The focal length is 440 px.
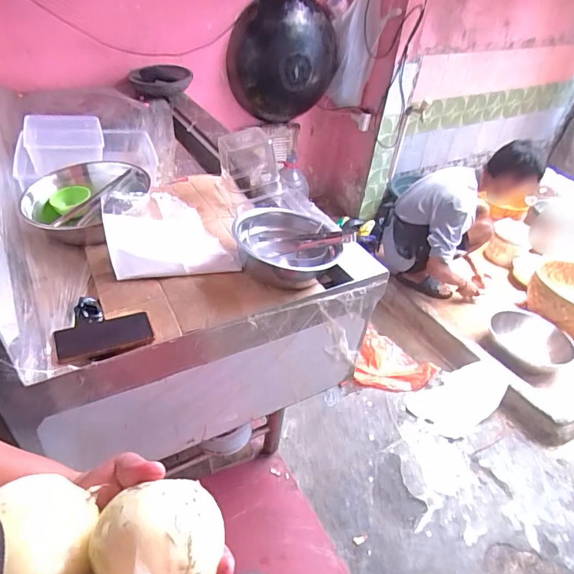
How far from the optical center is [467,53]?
2313 millimetres

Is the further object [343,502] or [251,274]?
[343,502]

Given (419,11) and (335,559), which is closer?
(335,559)

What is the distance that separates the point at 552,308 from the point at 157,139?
177.9cm

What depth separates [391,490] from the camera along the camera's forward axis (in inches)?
56.78

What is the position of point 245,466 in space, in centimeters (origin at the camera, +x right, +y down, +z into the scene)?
(-13.1, 56.6, 136.2)

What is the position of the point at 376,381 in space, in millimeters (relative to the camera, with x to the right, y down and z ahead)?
(357, 380, 1757)

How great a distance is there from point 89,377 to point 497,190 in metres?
1.796

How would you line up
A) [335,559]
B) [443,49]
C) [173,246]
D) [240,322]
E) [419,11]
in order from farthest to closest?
[443,49] → [419,11] → [335,559] → [173,246] → [240,322]

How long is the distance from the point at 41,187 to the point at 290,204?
2.081 ft

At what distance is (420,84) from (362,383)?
62.99 inches

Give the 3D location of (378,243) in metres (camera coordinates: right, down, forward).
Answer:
(0.499, -0.239, 2.402)

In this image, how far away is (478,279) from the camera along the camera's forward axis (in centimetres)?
226.5

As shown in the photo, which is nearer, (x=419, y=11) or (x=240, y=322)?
(x=240, y=322)

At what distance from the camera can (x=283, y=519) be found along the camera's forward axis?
1.257m

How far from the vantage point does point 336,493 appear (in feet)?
4.621

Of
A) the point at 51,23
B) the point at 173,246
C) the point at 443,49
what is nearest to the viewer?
the point at 173,246

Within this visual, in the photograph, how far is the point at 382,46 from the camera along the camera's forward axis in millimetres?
1994

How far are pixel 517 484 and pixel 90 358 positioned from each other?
4.866 ft

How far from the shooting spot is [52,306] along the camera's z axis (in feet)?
2.741

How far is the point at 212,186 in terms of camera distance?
127.7cm

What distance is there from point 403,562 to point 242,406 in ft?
2.418

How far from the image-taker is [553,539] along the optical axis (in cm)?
139.0
